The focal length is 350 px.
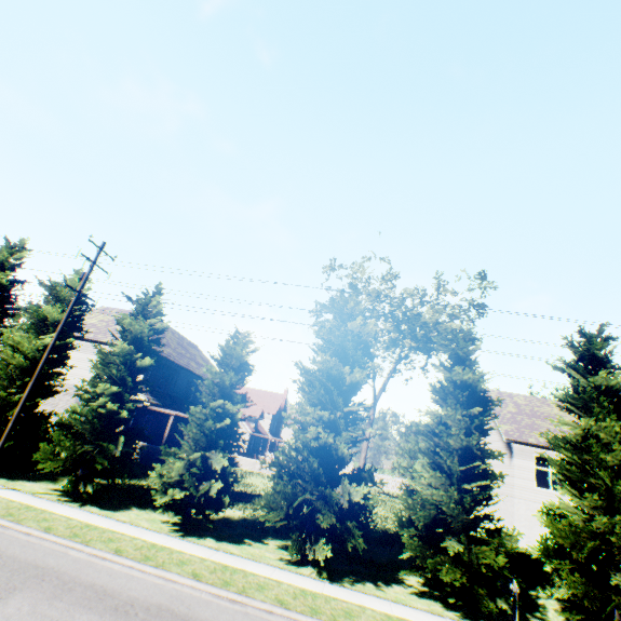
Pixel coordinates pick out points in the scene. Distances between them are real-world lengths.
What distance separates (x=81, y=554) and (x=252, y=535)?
7696 mm

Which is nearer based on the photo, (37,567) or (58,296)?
(37,567)

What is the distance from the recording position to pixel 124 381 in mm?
17419

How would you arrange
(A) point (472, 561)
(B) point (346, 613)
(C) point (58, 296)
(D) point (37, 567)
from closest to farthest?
(D) point (37, 567) → (B) point (346, 613) → (A) point (472, 561) → (C) point (58, 296)

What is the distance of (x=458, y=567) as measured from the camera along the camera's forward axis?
1221 centimetres

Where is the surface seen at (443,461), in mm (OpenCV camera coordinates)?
(5369, 6170, 13930)

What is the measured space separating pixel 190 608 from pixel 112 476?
389 inches

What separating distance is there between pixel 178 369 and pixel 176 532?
16914 mm

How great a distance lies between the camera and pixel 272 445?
204ft

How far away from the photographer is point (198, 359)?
3700 centimetres

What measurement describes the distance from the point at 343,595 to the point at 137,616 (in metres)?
6.50

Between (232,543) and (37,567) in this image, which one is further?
(232,543)

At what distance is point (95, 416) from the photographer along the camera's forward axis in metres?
16.4

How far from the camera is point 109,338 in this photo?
26983 mm

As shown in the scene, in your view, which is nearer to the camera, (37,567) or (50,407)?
(37,567)

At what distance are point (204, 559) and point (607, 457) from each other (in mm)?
14826

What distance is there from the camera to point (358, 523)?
532 inches

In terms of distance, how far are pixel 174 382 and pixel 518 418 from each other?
27.1 m

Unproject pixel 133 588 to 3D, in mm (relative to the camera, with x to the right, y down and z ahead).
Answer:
(-4608, 7259, 9032)

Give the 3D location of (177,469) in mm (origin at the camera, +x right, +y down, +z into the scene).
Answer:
(-5531, 6671, 14438)

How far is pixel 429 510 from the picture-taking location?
1344 cm

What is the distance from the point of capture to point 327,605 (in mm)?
10235

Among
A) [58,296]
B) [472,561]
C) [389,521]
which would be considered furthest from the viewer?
[389,521]
